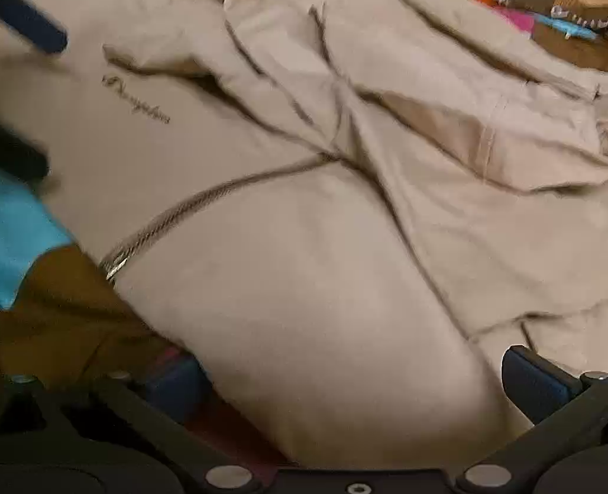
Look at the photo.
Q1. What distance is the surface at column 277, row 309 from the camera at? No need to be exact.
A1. 0.16 m.

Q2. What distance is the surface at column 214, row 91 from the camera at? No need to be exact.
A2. 0.27 m.

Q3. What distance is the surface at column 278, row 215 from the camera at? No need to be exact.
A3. 0.19 m.

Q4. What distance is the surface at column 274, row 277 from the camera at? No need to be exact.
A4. 0.16 m.

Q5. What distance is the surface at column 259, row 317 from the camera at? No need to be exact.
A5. 0.15 m.

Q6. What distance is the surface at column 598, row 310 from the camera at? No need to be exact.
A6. 0.20 m.

